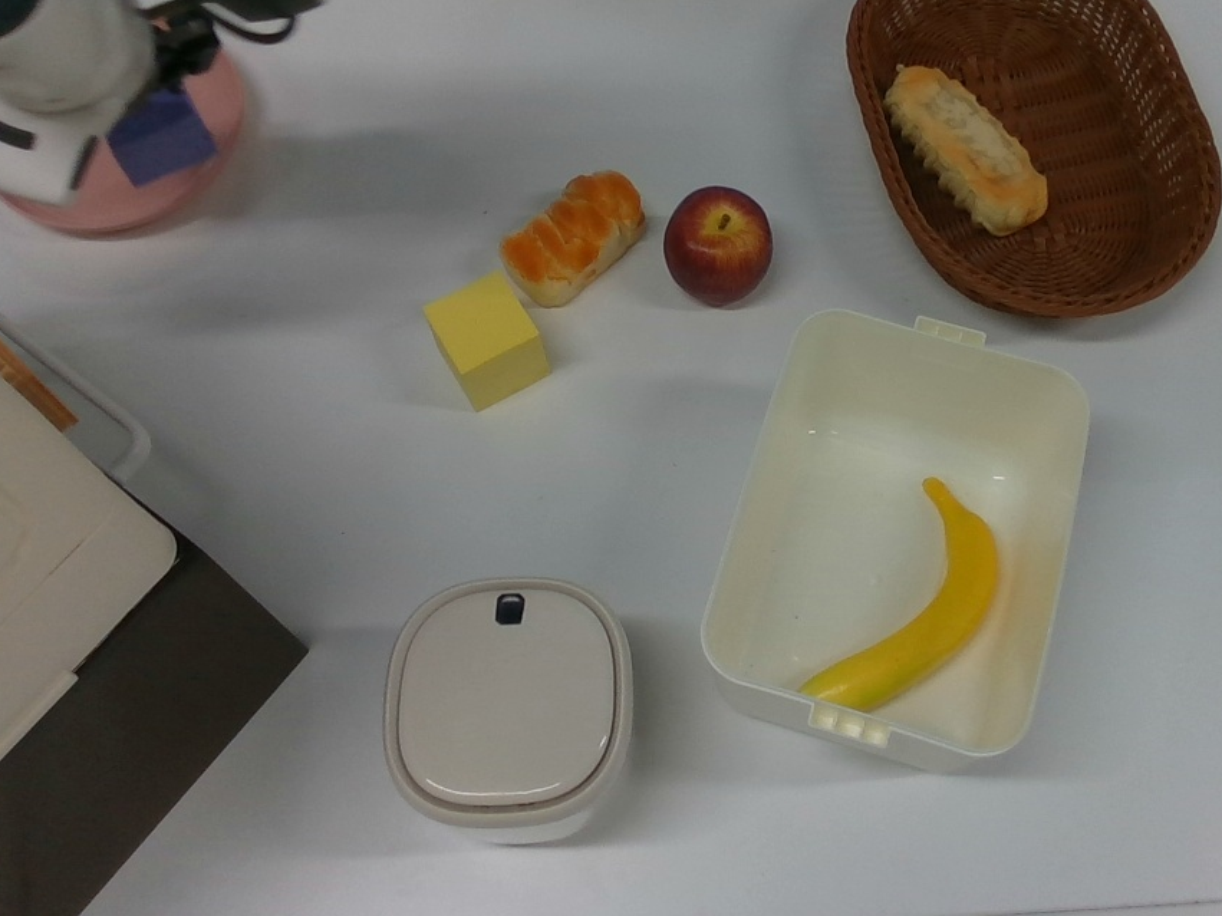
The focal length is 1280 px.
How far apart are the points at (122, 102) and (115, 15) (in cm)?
8.9
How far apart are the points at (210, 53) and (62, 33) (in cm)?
24.6
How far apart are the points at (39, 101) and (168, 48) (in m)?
0.155
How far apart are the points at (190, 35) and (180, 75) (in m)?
0.058
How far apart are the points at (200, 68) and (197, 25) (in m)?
0.044
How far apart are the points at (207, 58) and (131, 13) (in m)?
0.165
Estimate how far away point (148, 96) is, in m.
0.731
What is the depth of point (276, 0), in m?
0.597
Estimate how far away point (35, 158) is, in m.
0.654
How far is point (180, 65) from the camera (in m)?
0.814
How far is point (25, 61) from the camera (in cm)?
54.3
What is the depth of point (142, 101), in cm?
73.0
